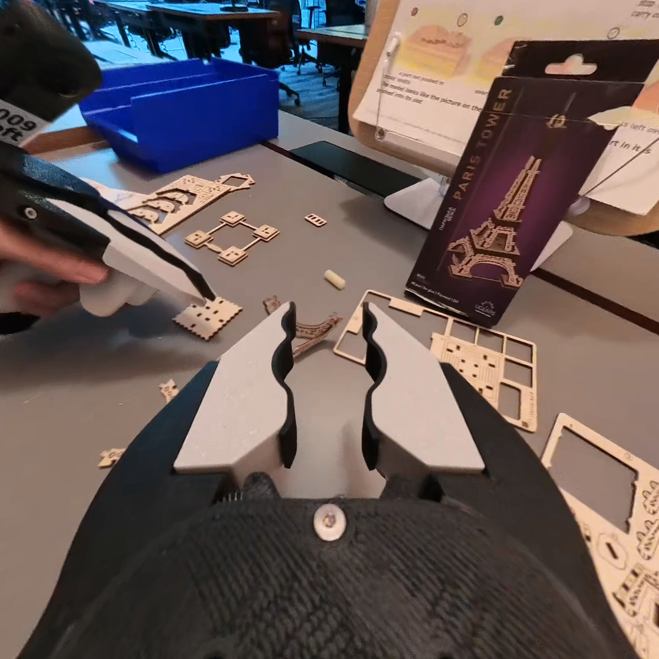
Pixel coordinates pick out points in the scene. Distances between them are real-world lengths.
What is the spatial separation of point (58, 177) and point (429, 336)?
1.020 feet

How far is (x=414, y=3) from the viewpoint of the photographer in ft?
0.89

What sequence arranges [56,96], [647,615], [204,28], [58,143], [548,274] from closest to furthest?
[647,615] → [56,96] → [548,274] → [58,143] → [204,28]

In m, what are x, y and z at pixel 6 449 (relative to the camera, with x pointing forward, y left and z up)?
(0.188, 0.220, -0.082)

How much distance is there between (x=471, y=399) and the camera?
0.08 metres

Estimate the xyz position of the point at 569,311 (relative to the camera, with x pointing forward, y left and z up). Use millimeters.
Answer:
(285, -248, 19)

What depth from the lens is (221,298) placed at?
281mm

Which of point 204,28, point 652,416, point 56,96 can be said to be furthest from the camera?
point 204,28

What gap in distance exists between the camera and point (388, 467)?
72 millimetres

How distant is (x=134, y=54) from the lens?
105.2 cm

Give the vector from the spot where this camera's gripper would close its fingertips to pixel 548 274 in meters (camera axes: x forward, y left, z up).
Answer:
(0.171, -0.256, 0.050)

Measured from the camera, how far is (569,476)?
7.37 inches

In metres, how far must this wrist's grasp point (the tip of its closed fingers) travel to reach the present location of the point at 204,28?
3.60

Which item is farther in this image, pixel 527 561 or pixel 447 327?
pixel 447 327

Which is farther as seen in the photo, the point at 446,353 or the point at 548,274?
the point at 548,274

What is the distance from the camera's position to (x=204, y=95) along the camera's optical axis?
0.43m

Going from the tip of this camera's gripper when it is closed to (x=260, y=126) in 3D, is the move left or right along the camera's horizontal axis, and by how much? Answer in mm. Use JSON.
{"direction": "left", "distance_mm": 135}

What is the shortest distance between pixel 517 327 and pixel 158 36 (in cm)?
505.8

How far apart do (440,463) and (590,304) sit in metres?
0.34

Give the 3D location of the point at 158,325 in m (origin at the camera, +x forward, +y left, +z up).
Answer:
(0.260, 0.161, 0.003)

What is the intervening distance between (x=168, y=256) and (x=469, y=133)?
11.28 inches

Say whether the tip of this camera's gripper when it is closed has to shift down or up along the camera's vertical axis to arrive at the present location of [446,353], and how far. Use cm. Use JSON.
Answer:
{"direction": "down", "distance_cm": 3.6}

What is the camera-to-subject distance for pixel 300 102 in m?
3.23

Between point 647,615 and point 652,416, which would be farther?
point 652,416

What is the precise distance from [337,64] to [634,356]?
7.390 feet

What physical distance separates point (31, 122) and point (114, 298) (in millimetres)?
123

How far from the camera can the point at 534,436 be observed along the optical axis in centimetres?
20.4
